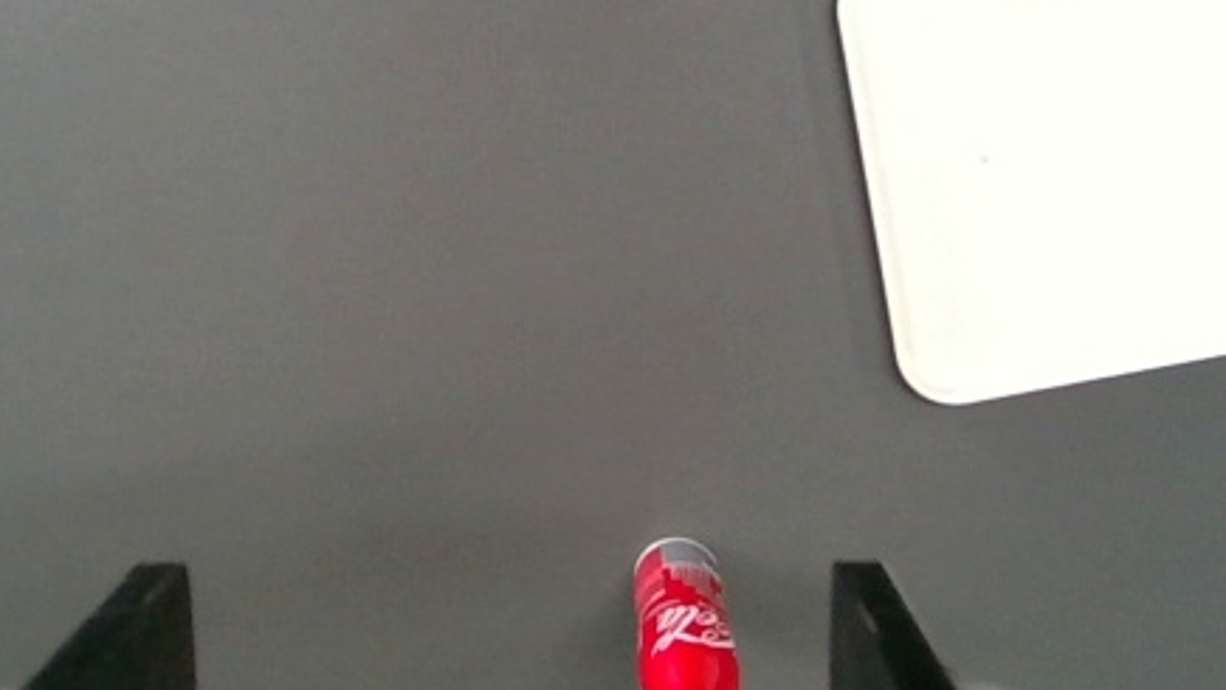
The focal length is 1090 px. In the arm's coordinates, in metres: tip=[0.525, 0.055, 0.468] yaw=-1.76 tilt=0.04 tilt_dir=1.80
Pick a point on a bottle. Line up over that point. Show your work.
Bottle: at (689, 671)
Going straight down, the gripper lands at: (586, 182)
Error right in the image ≈ 0.049 m
Error up in the image ≈ -0.227 m
Image right, in the arm's axes = (cos(yaw), sin(yaw)) = (cos(-1.76), sin(-1.76)) = (-0.188, -0.982)
Image up, in the arm's axes = (-sin(yaw), cos(yaw)) = (0.982, -0.188)
Move = error right * image right + error up * image up = 0.049 * (-0.188, -0.982) + (-0.227) * (0.982, -0.188) = (-0.232, -0.005) m
New position = tip + move = (0.525, 0.055) + (-0.232, -0.005) = (0.293, 0.050) m
Length of the move = sqrt((-0.232)^2 + (-0.005)^2) = 0.232 m
Lined up before the move (within 0.02 m)? 0.232 >= 0.02, so no
